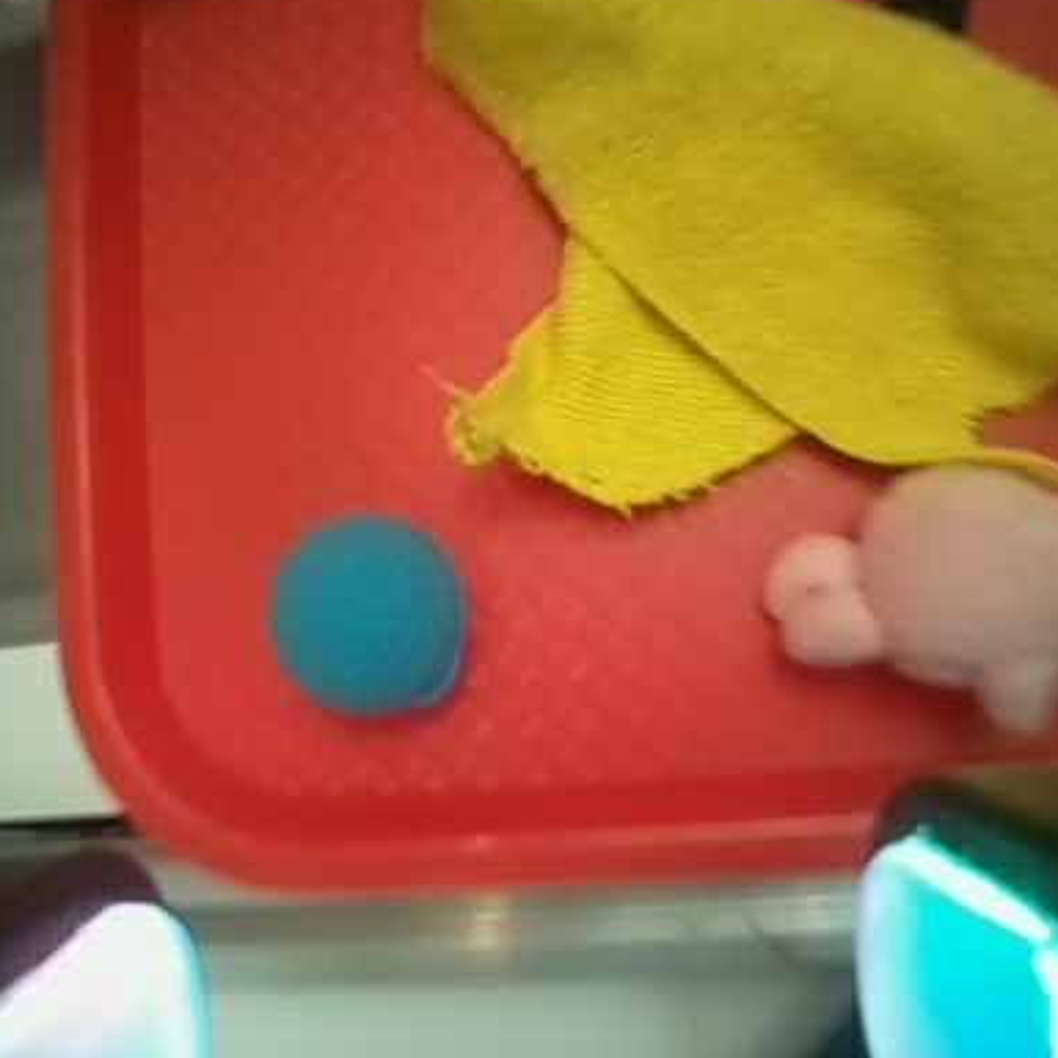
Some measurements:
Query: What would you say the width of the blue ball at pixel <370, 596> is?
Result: Approximately 3.7 cm.
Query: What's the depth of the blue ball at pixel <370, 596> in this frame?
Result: Approximately 17.2 cm.
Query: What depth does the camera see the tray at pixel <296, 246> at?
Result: Approximately 20.5 cm.
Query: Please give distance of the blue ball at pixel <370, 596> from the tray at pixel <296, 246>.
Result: Approximately 8.9 cm.
